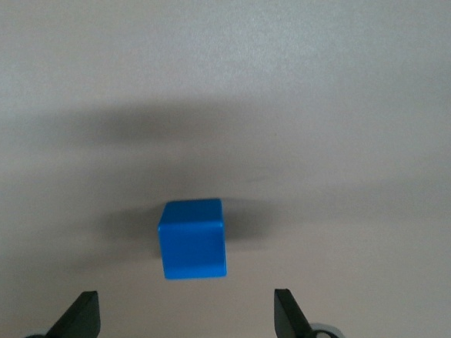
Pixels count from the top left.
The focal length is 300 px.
How far does the blue block at pixel (193, 239) sit from the gripper fingertips? [inches] Leave out the unit.
Answer: 2.4
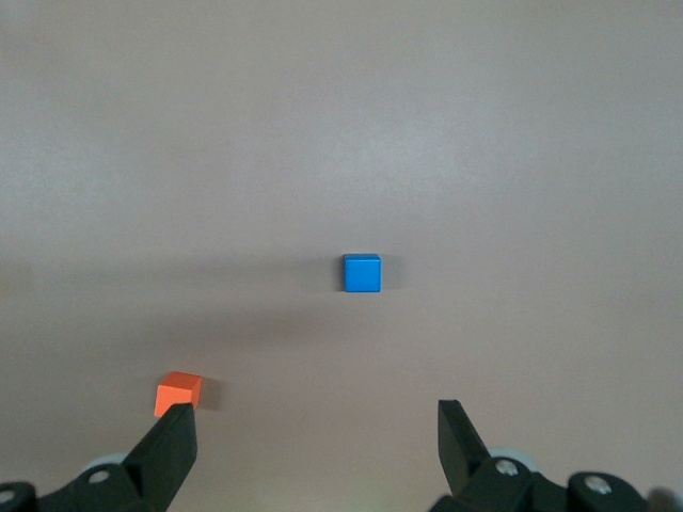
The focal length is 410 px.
How far does the blue block at pixel (362, 273) sit from the gripper fingertips? [inches] Leave out the unit.
Answer: 16.3
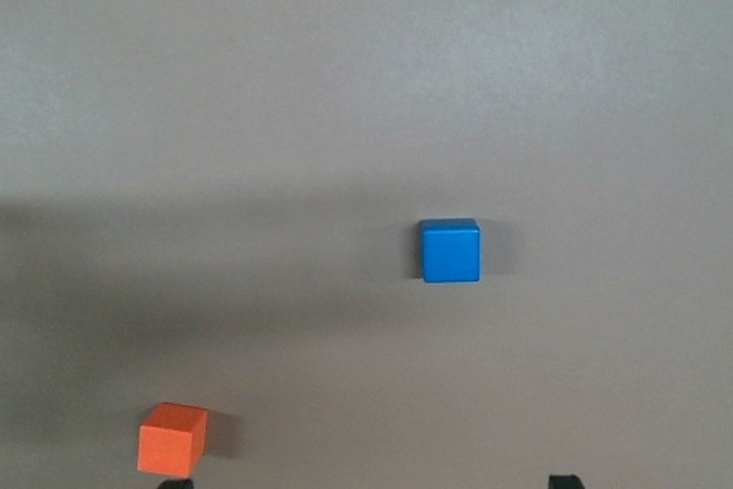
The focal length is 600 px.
How far does the blue block at pixel (450, 248) sit from the gripper fingertips? [inches] Leave out the unit.
Answer: 14.5
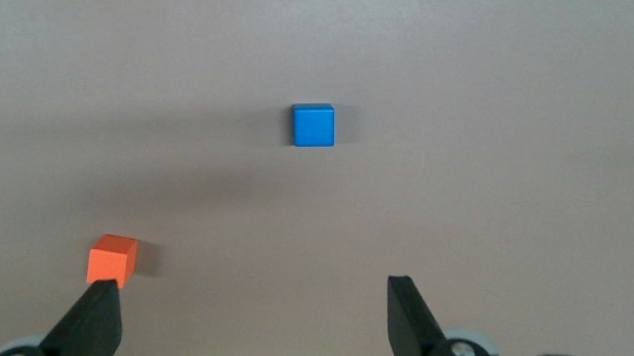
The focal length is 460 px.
How far does the deep-blue block at pixel (313, 125) sit from the gripper fingertips? [inches] Leave out the unit.
Answer: 16.2
